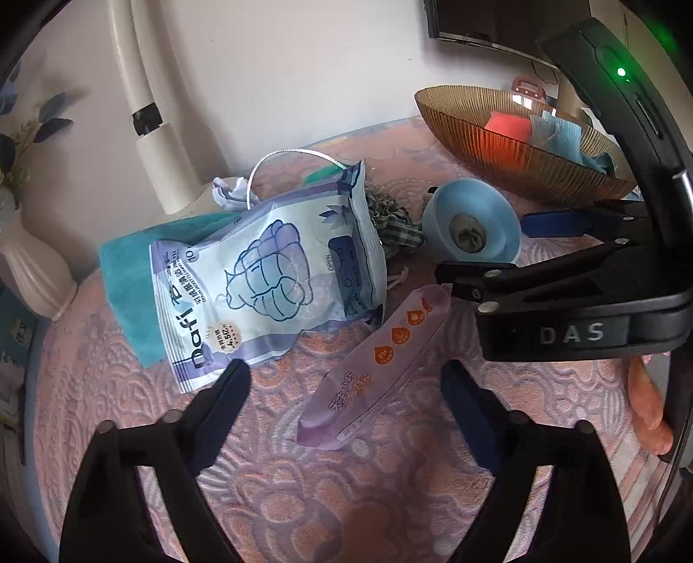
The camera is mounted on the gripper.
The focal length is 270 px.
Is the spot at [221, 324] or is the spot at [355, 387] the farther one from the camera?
I'd go with the spot at [221, 324].

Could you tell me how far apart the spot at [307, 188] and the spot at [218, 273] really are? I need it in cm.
Roughly 6.1cm.

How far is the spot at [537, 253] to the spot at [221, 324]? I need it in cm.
Looks like 21.8cm.

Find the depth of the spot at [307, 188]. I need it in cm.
11.7cm, roughly.

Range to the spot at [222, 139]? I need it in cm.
About 27.6cm from the camera.

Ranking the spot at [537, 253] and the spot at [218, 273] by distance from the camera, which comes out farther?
Probably the spot at [537, 253].

